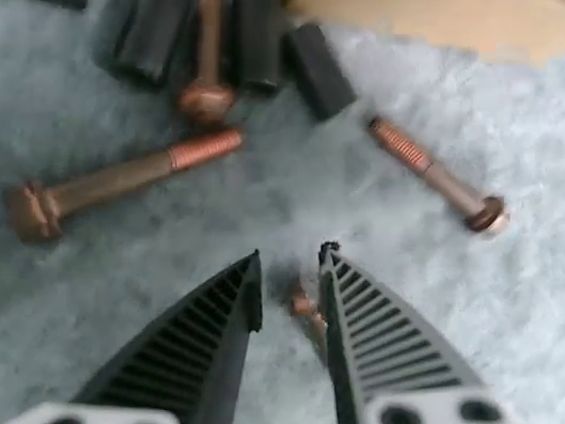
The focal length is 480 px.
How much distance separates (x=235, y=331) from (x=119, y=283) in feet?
0.19

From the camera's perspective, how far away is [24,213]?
0.13m

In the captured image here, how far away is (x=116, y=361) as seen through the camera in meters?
0.09

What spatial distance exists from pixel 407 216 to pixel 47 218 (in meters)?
0.14

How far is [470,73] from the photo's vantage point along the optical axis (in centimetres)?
22.9

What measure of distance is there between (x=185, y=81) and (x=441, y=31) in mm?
114

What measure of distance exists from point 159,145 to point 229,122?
27 mm

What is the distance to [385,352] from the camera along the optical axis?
87 mm

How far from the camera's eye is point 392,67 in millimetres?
208

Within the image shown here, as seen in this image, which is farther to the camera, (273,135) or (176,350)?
(273,135)

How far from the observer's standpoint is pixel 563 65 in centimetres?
26.2

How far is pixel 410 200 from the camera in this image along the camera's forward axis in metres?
0.20

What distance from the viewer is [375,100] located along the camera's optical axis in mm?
203

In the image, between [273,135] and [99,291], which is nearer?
[99,291]

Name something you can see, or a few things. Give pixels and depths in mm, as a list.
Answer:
- loose bolt (308, 311): 170 mm
- grey carpet (548, 260): 236 mm

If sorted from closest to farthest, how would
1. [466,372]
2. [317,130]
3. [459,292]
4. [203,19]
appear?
[466,372] < [203,19] < [317,130] < [459,292]

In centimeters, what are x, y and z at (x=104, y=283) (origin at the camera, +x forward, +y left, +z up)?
(15.0, 5.5, -2.2)

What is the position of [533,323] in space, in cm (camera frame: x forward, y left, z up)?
(22.7, -11.8, -5.2)
